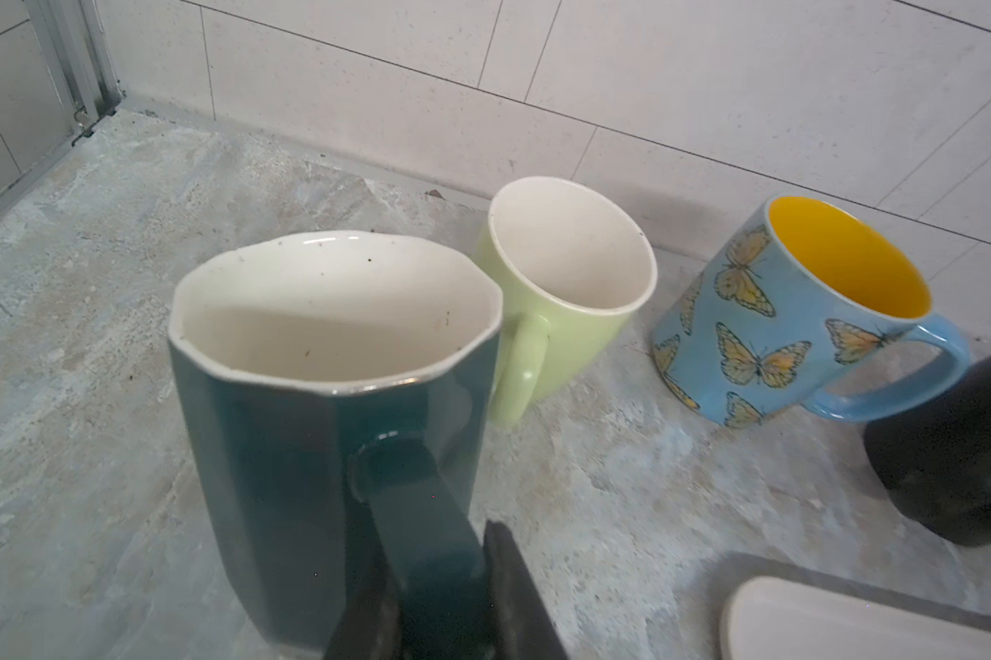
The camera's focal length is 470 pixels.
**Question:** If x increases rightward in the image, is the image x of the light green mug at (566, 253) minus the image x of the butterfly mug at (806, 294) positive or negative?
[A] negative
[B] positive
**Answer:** [A] negative

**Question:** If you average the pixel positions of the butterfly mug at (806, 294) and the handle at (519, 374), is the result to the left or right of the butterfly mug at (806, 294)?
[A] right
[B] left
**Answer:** [B] left

